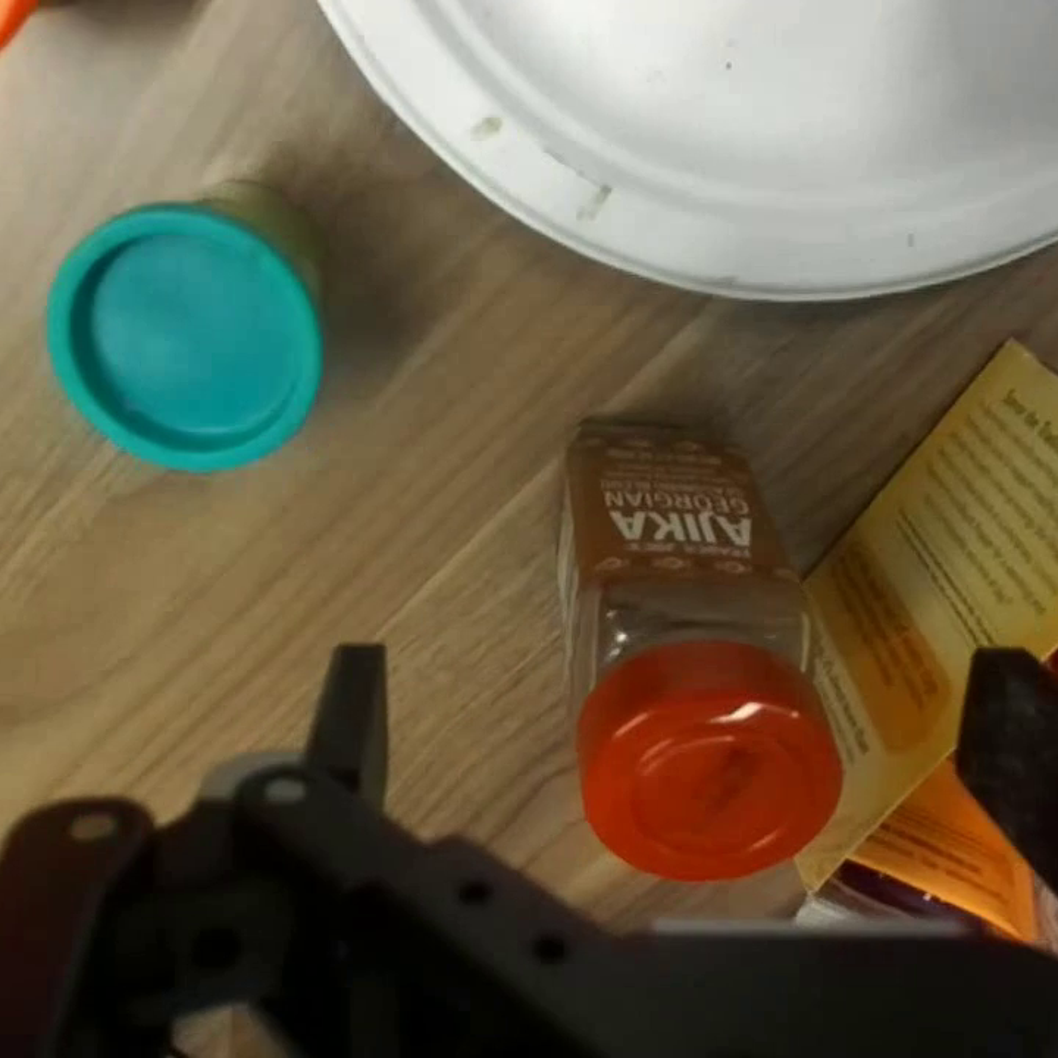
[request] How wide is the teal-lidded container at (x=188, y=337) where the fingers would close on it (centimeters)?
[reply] 5.1 cm
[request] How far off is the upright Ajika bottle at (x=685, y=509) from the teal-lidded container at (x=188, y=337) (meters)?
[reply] 0.103 m
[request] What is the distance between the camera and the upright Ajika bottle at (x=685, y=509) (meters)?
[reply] 0.220 m
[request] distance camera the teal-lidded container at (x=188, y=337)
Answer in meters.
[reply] 0.202 m
